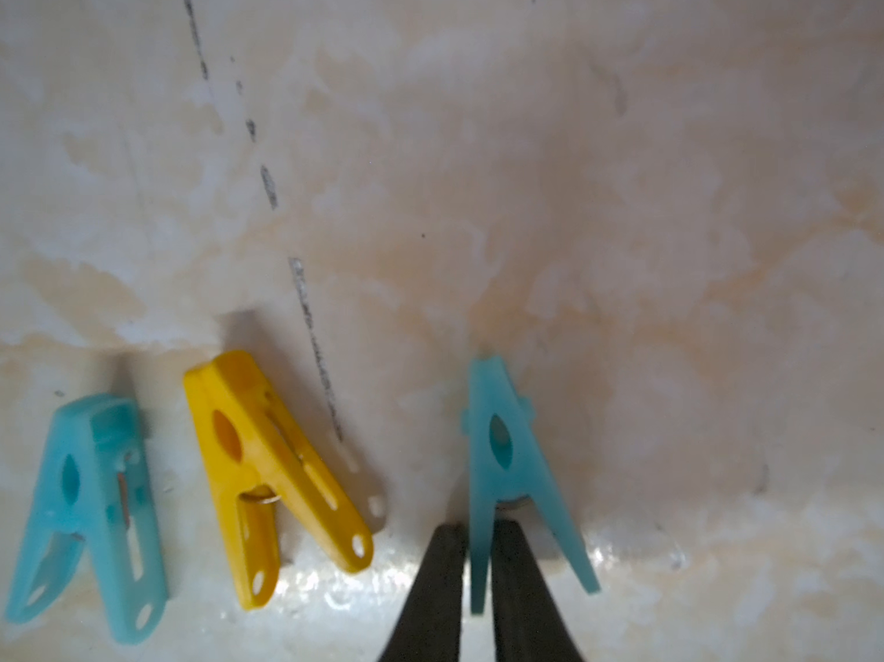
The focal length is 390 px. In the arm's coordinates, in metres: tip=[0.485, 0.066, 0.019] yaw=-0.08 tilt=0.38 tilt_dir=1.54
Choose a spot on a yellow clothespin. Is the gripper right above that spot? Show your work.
Yellow clothespin: pixel (262, 460)
Going straight down, the gripper lands at: (472, 556)
Error right in the image ~ -0.046 m
Error up in the image ~ 0.025 m
Image right, in the arm's axes = (cos(yaw), sin(yaw)) = (cos(-0.08), sin(-0.08)) = (0.997, -0.080)
Image up, in the arm's axes = (-sin(yaw), cos(yaw)) = (0.080, 0.997)
Move = error right * image right + error up * image up = -0.046 * (0.997, -0.080) + 0.025 * (0.080, 0.997) = (-0.044, 0.029) m
New position = tip + move = (0.485, 0.066) + (-0.044, 0.029) = (0.441, 0.095) m
Distance to move = sqrt((-0.044)**2 + 0.029**2) = 0.053 m
Lined up (within 0.02 m)? 0.053 >= 0.02, so no
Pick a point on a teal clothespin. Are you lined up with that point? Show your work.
Teal clothespin: pixel (92, 493)
Going straight down, the gripper lands at: (472, 556)
Error right in the image ~ -0.087 m
Error up in the image ~ 0.017 m
Image right, in the arm's axes = (cos(yaw), sin(yaw)) = (cos(-0.08), sin(-0.08)) = (0.997, -0.080)
Image up, in the arm's axes = (-sin(yaw), cos(yaw)) = (0.080, 0.997)
Move = error right * image right + error up * image up = -0.087 * (0.997, -0.080) + 0.017 * (0.080, 0.997) = (-0.085, 0.024) m
New position = tip + move = (0.485, 0.066) + (-0.085, 0.024) = (0.400, 0.090) m
Distance to move = sqrt((-0.085)**2 + 0.024**2) = 0.088 m
Lined up (within 0.02 m)? 0.088 >= 0.02, so no
